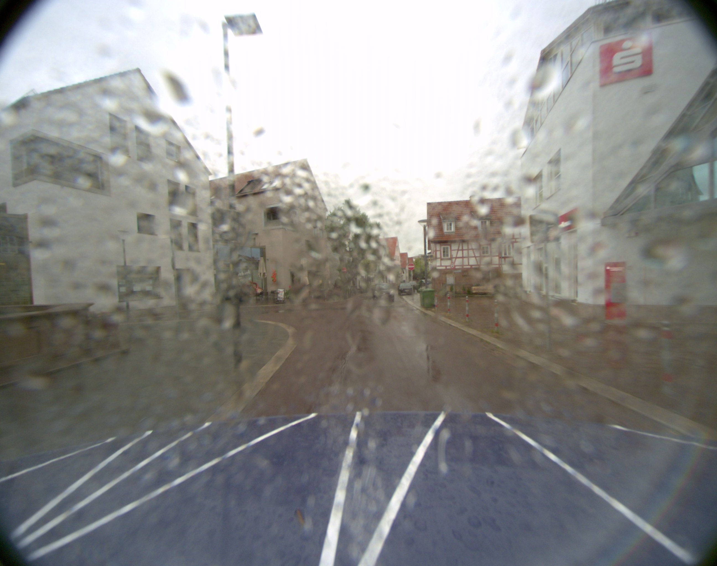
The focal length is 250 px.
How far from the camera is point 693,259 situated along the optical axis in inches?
283

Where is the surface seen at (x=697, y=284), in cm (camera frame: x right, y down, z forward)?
(965, -5, 720)

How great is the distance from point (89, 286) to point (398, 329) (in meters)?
17.9

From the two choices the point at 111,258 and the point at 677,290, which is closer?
the point at 677,290

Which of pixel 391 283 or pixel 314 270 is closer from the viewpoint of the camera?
pixel 314 270

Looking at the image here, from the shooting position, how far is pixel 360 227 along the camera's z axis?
89.3 ft

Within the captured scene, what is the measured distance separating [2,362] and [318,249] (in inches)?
1130

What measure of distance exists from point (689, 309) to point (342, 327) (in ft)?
34.2

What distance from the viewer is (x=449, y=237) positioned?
2599cm

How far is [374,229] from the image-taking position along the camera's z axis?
97.1 feet

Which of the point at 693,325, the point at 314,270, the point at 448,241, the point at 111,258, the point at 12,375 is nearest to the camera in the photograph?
the point at 12,375

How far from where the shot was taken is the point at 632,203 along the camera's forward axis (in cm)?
721

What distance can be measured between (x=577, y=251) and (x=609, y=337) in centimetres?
332

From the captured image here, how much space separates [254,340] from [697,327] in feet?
41.6

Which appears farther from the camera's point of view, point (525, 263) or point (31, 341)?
point (525, 263)

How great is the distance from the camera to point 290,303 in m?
19.3

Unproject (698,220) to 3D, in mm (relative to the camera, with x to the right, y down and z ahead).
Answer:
(9562, -1827, 7105)

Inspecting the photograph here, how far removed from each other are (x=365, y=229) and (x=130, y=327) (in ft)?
70.7

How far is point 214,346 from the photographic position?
669 cm

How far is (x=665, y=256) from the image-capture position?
24.2 feet

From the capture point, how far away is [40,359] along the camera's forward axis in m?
4.75

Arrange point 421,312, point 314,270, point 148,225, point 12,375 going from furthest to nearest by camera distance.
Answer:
point 314,270 → point 148,225 → point 421,312 → point 12,375

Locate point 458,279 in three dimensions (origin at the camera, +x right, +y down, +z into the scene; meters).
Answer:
(10.18, -0.61, 26.06)
